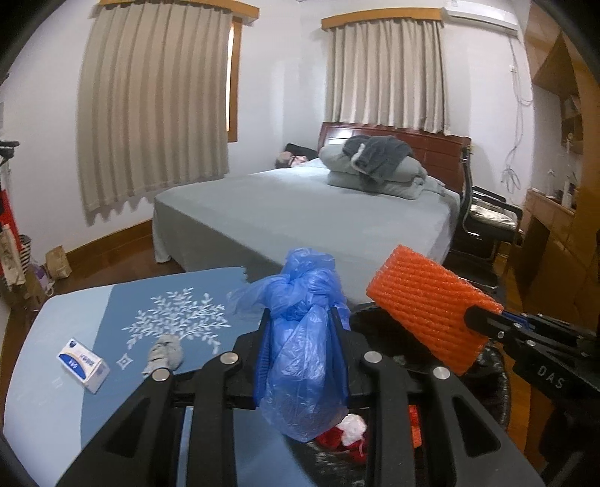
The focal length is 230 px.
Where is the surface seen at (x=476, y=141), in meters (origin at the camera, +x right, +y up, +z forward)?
(1.720, 1.111, 1.530)

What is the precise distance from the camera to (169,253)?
147.9cm

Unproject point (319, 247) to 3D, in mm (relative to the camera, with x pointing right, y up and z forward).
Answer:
(59, 23, 688)

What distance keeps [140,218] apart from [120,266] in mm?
534

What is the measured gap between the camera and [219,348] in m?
0.308

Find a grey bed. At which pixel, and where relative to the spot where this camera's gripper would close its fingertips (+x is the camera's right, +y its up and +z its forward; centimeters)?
[308, 210], offset (3.8, 24.0, 90.3)

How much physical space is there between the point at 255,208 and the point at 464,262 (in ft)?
5.309

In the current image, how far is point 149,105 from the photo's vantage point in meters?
1.346

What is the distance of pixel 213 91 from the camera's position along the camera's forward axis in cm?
173.9

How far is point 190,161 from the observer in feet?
6.189

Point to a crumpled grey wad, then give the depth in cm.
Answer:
(165, 354), 25.2 cm

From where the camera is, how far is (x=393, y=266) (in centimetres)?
21.0

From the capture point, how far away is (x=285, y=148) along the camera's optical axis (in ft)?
9.366

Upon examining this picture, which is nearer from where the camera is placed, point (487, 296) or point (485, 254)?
point (487, 296)

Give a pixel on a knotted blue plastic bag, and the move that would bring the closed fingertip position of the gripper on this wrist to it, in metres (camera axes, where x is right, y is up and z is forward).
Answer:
[300, 322], offset (0.001, 0.004, -0.028)

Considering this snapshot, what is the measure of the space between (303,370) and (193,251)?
3.885 ft

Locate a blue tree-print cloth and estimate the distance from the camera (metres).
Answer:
(113, 326), 0.307 metres

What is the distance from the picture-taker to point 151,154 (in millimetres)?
1570

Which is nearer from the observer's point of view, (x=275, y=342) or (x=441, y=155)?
(x=275, y=342)

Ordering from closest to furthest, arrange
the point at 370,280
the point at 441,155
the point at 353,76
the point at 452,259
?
the point at 370,280 → the point at 452,259 → the point at 441,155 → the point at 353,76
